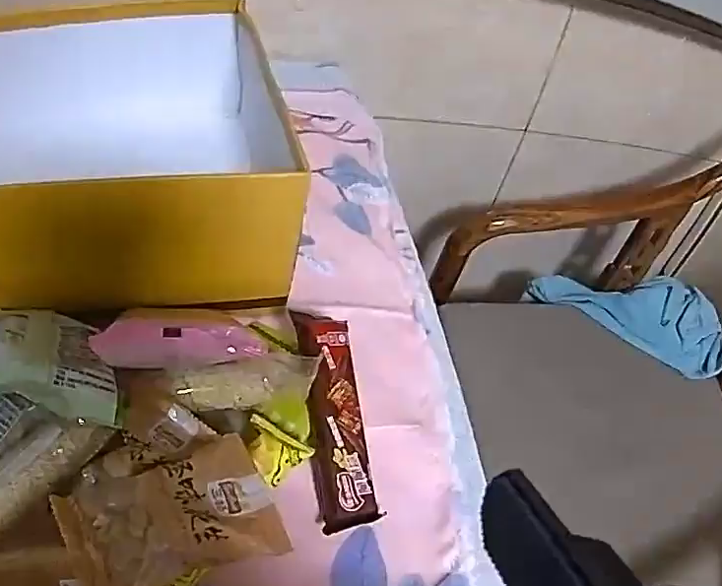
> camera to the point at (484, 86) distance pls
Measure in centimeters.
From the lens, the point at (484, 86) is about 70.4 cm away.
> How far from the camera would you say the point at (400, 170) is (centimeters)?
Relative to the camera, the point at (400, 170) sits at a depth of 78.6 cm.
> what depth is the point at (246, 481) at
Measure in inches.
Measured from the camera, the point at (246, 481) is 10.8 in away.
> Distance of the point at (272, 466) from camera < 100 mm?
no
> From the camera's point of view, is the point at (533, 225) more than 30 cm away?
yes
